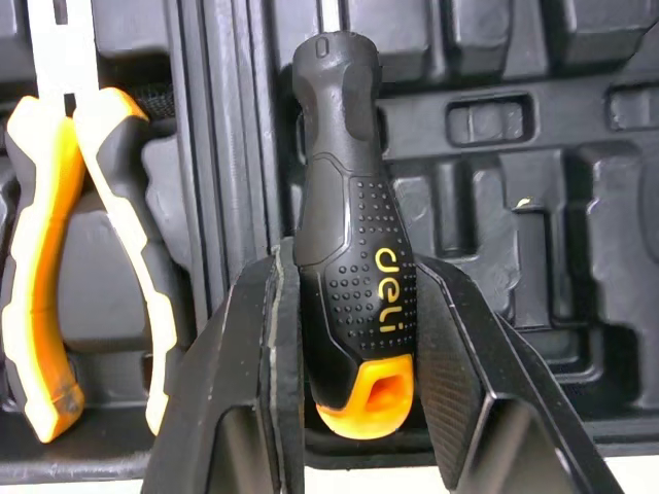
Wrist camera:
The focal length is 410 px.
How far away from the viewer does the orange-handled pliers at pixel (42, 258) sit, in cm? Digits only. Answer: 11.3
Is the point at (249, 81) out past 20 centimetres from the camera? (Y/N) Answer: N
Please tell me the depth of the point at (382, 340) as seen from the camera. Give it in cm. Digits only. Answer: 7.9
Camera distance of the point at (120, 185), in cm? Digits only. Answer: 10.9
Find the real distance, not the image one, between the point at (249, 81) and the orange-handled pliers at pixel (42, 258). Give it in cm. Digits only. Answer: 7.6
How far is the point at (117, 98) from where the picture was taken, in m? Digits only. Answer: 0.109
